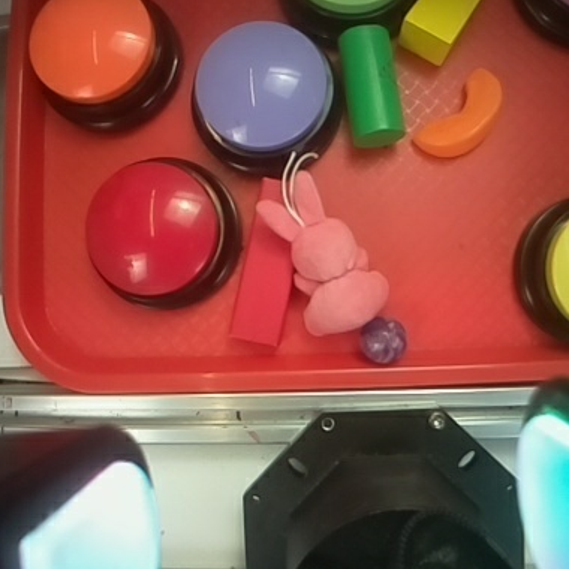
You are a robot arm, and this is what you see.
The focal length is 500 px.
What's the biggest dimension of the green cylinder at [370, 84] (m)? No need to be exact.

Probably 0.07 m.

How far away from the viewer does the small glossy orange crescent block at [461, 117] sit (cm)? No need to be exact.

Looks like 28 cm.

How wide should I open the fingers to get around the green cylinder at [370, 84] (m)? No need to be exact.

Roughly 0.03 m.

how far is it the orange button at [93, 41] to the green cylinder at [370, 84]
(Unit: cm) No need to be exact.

Roughly 16 cm.

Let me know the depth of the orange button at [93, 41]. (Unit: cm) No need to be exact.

Looks like 27 cm.

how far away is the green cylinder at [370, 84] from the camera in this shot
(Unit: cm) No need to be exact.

About 27 cm.

